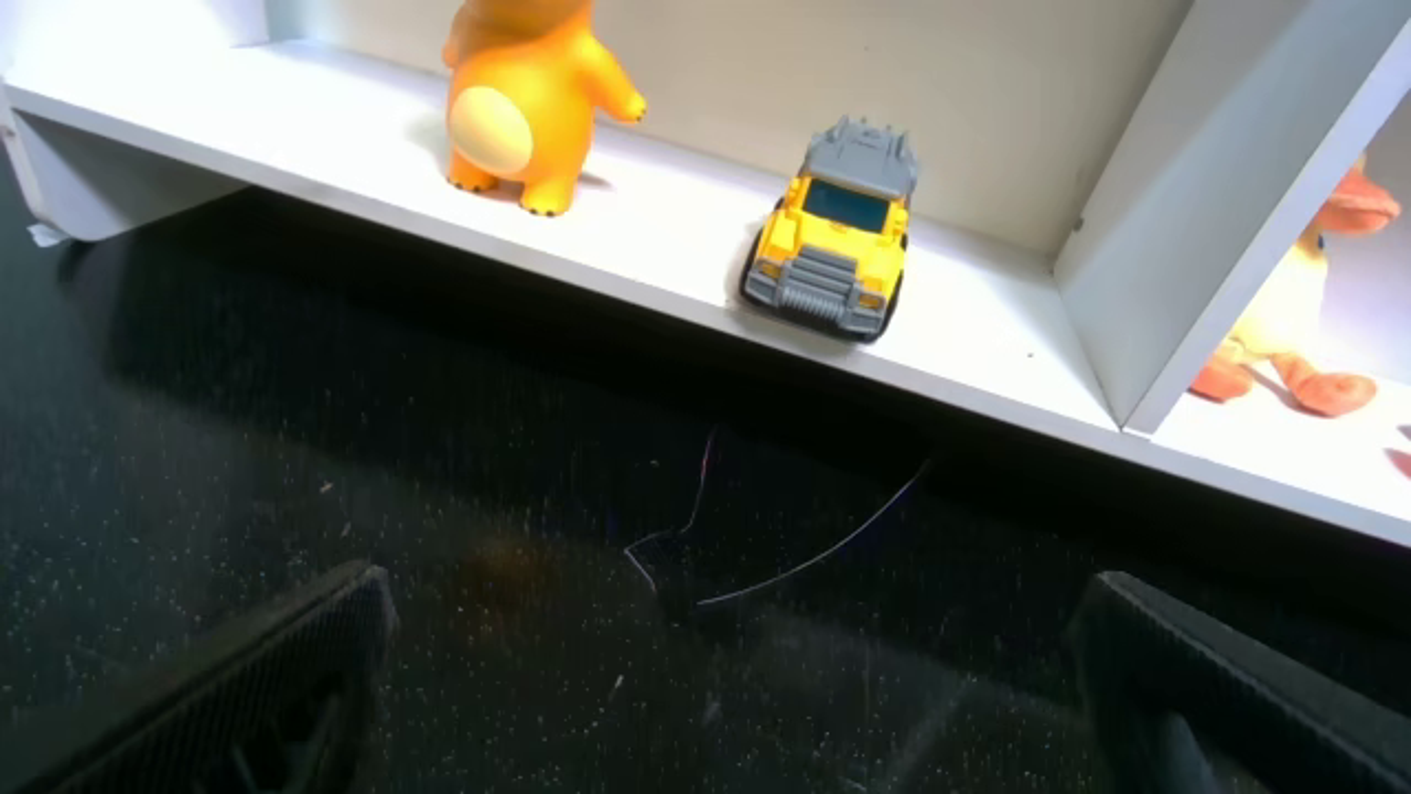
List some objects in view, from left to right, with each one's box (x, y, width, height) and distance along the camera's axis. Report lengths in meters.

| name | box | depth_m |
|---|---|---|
| orange plush toy | [443, 0, 203, 216] | 0.303 |
| yellow toy truck | [741, 117, 178, 225] | 0.266 |
| orange dinosaur toy | [1191, 157, 209, 260] | 0.320 |

